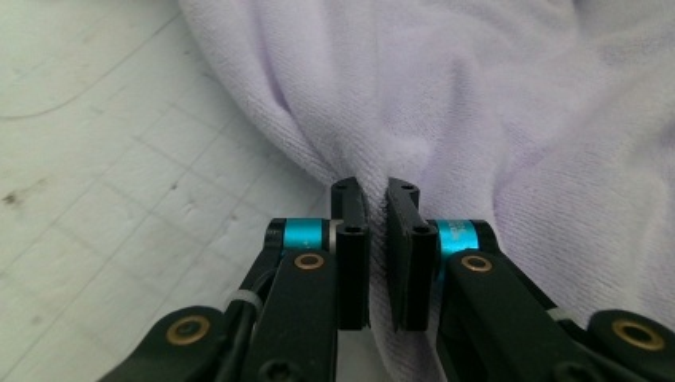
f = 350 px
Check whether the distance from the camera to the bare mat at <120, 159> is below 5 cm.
No.
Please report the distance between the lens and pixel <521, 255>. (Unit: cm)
The depth is 10.4 cm.
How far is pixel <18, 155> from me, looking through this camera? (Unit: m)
It's 0.124 m away.
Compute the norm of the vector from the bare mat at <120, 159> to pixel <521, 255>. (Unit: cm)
It's about 14.2 cm.
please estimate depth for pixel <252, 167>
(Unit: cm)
Around 13.2 cm.
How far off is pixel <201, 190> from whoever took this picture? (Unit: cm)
Estimated at 12.6 cm.
